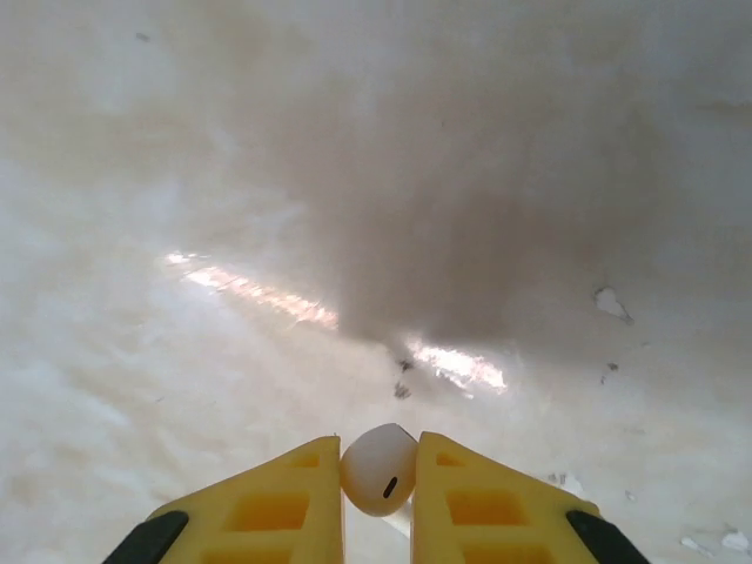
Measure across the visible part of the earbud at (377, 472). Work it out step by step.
Physical span ~ 1.5 cm
Edges: (350, 500), (412, 438)
Span in the image = sqrt((412 - 350)**2 + (500 - 438)**2) = 88 px
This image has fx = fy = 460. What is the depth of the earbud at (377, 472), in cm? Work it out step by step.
Distance = focal length * physical span / span in the image = 460 * 1.5 / 88 = 7.8 cm
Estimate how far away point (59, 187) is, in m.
0.114
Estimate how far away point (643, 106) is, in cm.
9.2
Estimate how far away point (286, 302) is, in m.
0.117
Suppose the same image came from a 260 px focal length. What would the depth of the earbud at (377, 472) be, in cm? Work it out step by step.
Distance = focal length * physical span / span in the image = 260 * 1.5 / 88 = 4.4 cm
